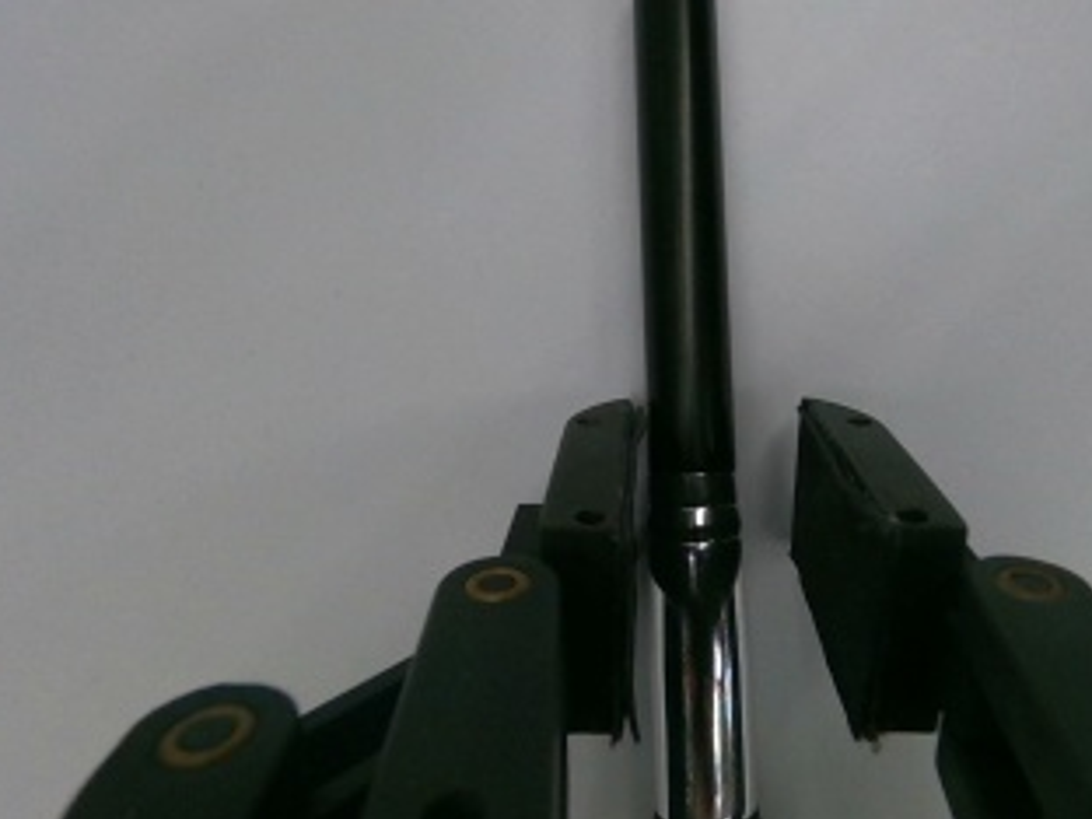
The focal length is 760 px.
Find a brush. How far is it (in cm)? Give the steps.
Position in the image: (684, 264)
Edges: (650, 421), (734, 419)
Apparent span = sqrt((734 - 650)^2 + (421 - 419)^2) = 84 px
Real span: about 1.0 cm
Depth = focal length * real span / apparent span = 760 * 1.0 / 84 = 9.0 cm
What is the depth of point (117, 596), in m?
0.110
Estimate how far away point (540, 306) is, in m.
0.111
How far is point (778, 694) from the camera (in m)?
0.109
